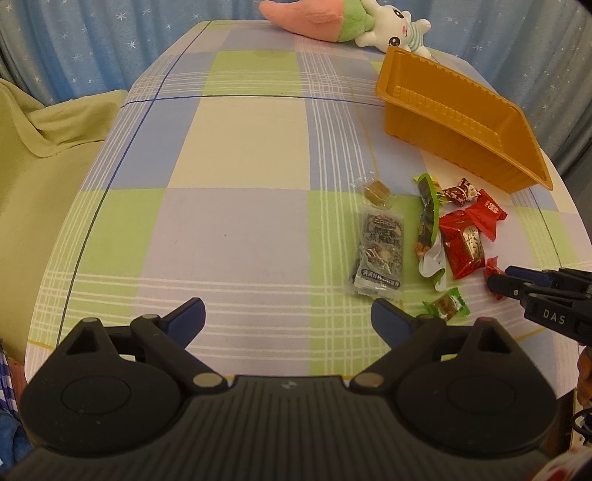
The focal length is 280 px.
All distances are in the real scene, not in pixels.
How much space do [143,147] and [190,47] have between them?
0.321 m

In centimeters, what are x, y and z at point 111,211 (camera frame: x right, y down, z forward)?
(-18.5, -2.5, 24.4)

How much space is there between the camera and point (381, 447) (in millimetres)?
38

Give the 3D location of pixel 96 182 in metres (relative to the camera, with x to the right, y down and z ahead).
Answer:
(-0.227, -0.062, 0.262)

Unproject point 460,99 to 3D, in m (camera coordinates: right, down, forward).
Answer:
(0.297, -0.235, 0.369)

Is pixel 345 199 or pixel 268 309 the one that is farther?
pixel 345 199

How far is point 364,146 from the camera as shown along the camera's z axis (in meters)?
0.315

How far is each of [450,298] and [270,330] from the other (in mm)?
156

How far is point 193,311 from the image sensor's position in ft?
0.402

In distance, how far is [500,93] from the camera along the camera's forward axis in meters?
0.719

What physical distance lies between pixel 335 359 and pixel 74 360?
0.584 feet

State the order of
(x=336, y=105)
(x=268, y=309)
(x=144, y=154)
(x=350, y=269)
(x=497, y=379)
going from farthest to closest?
(x=336, y=105) > (x=144, y=154) > (x=350, y=269) > (x=268, y=309) > (x=497, y=379)

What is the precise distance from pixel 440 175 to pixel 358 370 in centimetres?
25.3

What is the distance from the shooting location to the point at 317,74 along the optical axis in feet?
1.310

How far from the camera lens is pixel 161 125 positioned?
0.313 m

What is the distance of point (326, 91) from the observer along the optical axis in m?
0.373

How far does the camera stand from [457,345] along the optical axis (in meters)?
0.078

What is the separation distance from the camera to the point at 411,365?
64 millimetres

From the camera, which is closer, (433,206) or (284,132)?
(433,206)

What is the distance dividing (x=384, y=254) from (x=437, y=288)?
0.199ft

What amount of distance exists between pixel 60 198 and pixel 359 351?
92.1cm

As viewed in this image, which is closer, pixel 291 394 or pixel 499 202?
pixel 291 394

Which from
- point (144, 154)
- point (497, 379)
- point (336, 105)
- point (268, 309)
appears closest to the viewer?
point (497, 379)
